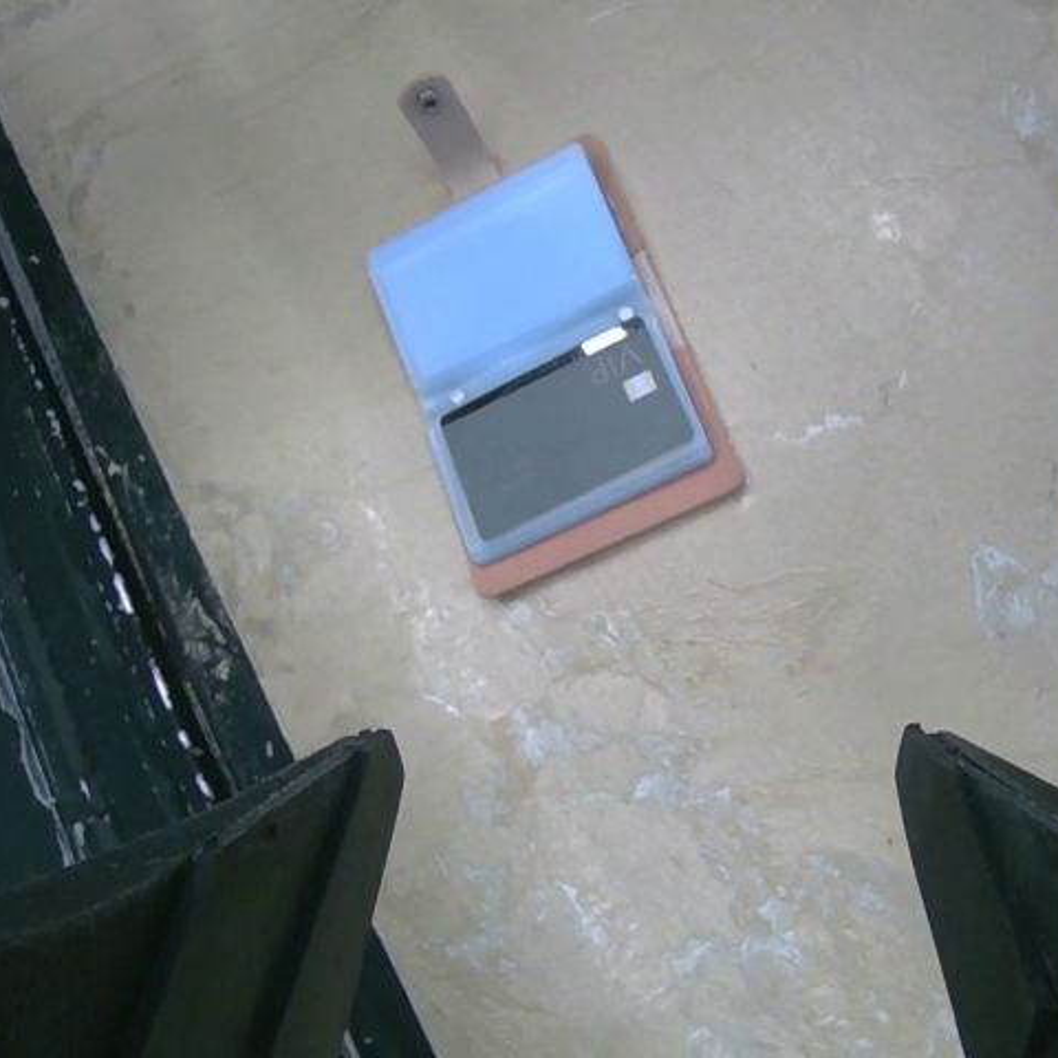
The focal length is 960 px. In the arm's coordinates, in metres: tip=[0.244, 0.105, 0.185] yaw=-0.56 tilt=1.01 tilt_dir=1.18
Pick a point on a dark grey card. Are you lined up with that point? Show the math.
Dark grey card: pixel (565, 433)
Spot straight below the gripper: (786, 783)
Offset right in the picture ≈ -0.073 m
Offset up in the picture ≈ 0.124 m
Picture right, in the arm's axes = (cos(yaw), sin(yaw)) = (cos(-0.56), sin(-0.56)) = (0.847, -0.531)
Picture up, in the arm's axes = (-sin(yaw), cos(yaw)) = (0.531, 0.847)
Move = offset right * picture right + offset up * picture up = -0.073 * (0.847, -0.531) + 0.124 * (0.531, 0.847) = (0.004, 0.144) m
Target = tip + move = (0.244, 0.105) + (0.004, 0.144) = (0.248, 0.249) m
Length of the move = sqrt(0.004^2 + 0.144^2) = 0.144 m
Lined up (within 0.02 m)? 0.144 >= 0.02, so no
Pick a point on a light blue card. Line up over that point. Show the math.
Light blue card: pixel (499, 270)
Spot straight below the gripper: (786, 783)
Offset right in the picture ≈ -0.099 m
Offset up in the picture ≈ 0.190 m
Picture right, in the arm's axes = (cos(yaw), sin(yaw)) = (cos(-0.56), sin(-0.56)) = (0.847, -0.531)
Picture up, in the arm's axes = (-sin(yaw), cos(yaw)) = (0.531, 0.847)
Move = offset right * picture right + offset up * picture up = -0.099 * (0.847, -0.531) + 0.190 * (0.531, 0.847) = (0.017, 0.213) m
Target = tip + move = (0.244, 0.105) + (0.017, 0.213) = (0.261, 0.318) m
Length of the move = sqrt(0.017^2 + 0.213^2) = 0.214 m
Already lined up (within 0.02 m)? 0.214 >= 0.02, so no
